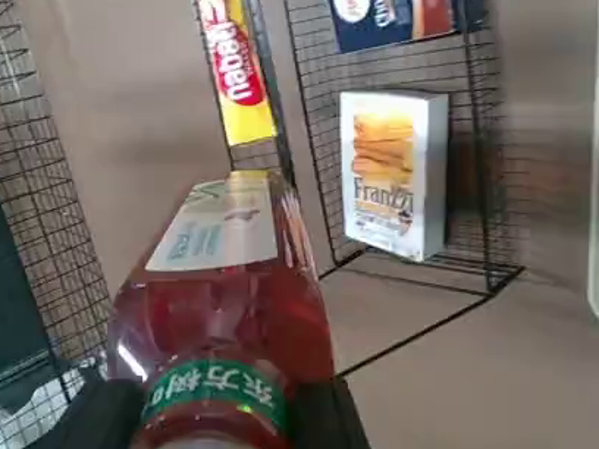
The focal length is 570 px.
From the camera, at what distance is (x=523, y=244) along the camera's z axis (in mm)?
539

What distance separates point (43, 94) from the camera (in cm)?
117.1

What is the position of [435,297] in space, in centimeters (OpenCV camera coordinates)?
(14.6, 7.9, 62.9)

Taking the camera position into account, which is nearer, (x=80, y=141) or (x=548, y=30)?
(x=548, y=30)

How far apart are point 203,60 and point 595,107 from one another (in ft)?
1.612

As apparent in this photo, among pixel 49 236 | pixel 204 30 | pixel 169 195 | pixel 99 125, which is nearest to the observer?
pixel 204 30

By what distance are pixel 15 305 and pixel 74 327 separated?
31.8cm

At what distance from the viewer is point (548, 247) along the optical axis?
1.717 ft

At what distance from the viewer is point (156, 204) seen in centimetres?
99.3

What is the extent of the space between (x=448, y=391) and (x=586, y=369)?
0.166m

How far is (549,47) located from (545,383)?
12.55 inches

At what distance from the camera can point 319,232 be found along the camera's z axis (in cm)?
70.9

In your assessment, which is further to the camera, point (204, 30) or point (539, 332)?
point (539, 332)

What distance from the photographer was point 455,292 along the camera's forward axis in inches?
23.97

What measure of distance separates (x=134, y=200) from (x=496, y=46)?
0.738 meters

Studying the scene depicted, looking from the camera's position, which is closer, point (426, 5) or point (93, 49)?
point (426, 5)

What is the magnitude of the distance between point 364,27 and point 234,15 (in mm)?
154

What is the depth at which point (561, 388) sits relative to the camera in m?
0.563

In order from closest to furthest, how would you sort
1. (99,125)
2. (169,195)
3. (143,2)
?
(143,2) → (169,195) → (99,125)

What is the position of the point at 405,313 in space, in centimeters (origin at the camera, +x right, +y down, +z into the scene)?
(12.2, 10.3, 66.9)

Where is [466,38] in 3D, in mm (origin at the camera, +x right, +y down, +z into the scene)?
(127, -143, 448)

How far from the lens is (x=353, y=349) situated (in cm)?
75.5

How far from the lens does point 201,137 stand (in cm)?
82.6
